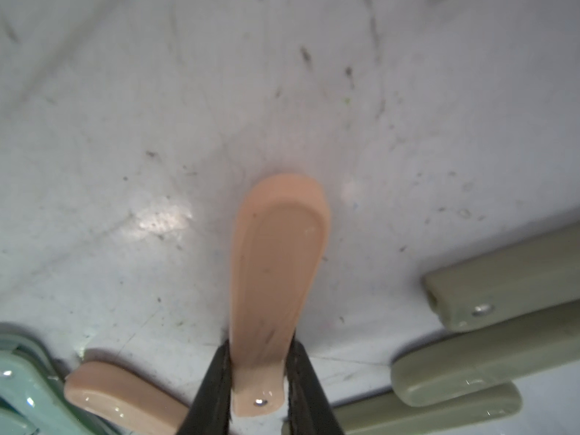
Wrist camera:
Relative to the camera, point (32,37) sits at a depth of 4 cm.
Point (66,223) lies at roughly 6 cm from the camera.
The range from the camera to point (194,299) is 8 cm.
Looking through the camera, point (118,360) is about 9 cm away.
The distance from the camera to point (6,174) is 5 cm.
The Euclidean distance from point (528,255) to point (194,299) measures 9 cm.
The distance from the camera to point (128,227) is 6 cm.
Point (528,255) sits 7 cm from the camera.
